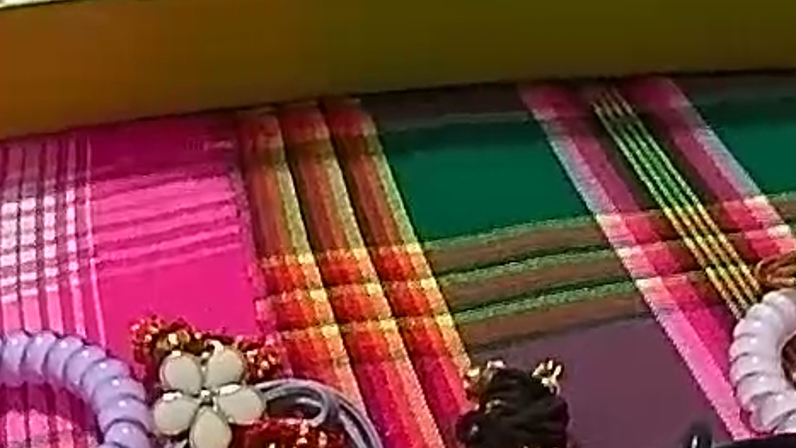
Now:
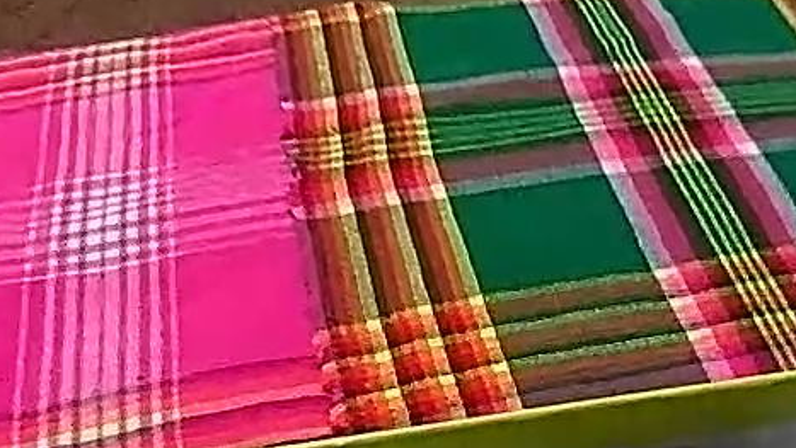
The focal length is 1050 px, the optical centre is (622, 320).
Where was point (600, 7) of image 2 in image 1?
out of view
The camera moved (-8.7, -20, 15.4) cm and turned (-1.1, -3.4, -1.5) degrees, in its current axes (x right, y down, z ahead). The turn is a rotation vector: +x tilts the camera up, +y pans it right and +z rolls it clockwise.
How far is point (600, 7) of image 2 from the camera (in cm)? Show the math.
In image 1: out of view, so can't triangulate
Estimated depth ≈ 29.1 cm
